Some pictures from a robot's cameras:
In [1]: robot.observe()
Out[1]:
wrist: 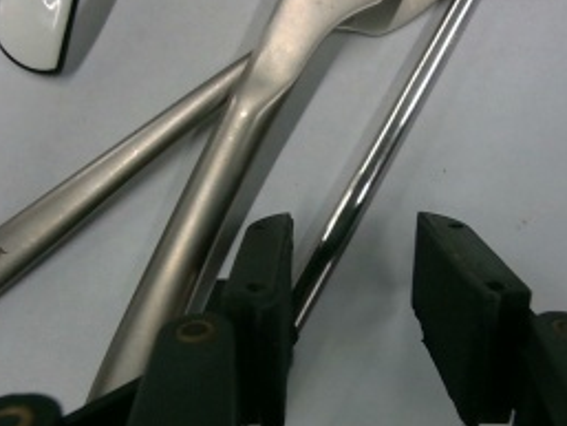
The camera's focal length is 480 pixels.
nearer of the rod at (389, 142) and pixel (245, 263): pixel (245, 263)
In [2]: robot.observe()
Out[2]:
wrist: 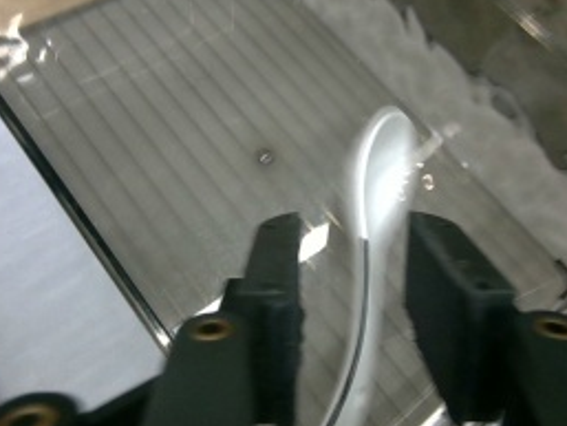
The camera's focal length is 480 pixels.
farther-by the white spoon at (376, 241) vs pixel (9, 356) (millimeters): 27
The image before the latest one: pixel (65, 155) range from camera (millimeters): 119
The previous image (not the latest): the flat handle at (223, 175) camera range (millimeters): 107
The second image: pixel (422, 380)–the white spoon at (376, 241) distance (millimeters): 58
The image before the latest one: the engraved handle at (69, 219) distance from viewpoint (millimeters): 117
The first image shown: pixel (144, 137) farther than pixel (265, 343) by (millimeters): 46
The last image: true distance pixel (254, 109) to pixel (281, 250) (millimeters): 142
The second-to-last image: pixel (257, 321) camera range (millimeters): 68
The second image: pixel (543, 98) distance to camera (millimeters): 165
